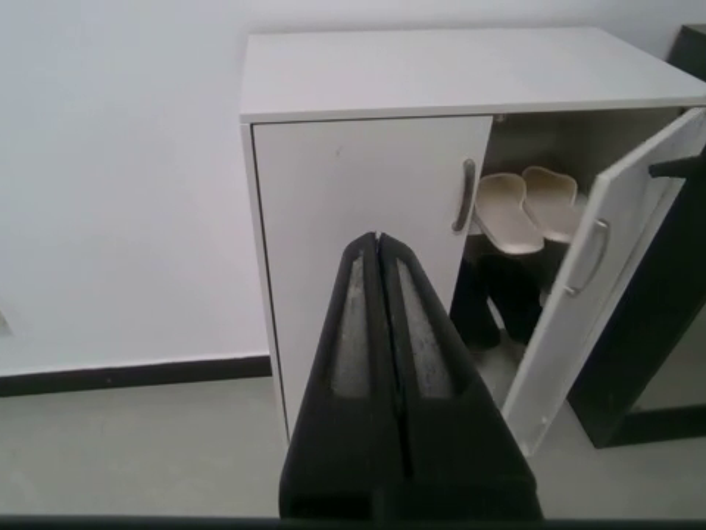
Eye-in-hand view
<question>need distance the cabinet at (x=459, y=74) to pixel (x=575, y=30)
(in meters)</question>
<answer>0.289 m</answer>
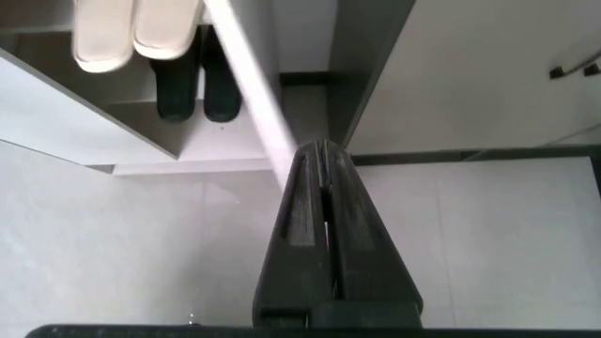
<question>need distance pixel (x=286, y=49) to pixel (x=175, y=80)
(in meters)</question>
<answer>0.398 m</answer>
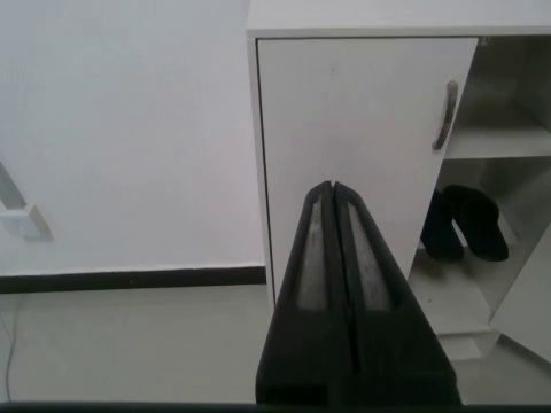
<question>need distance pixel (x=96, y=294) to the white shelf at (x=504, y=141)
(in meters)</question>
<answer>1.048 m</answer>
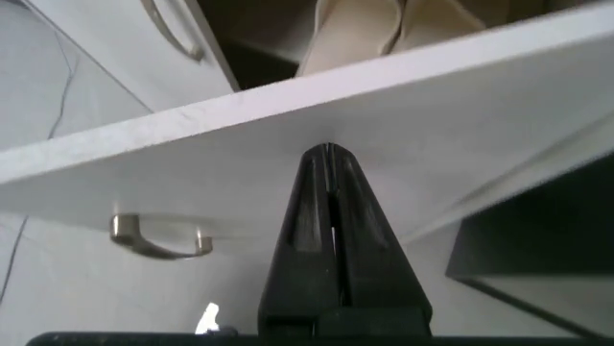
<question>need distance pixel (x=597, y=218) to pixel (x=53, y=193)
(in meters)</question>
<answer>0.586 m</answer>
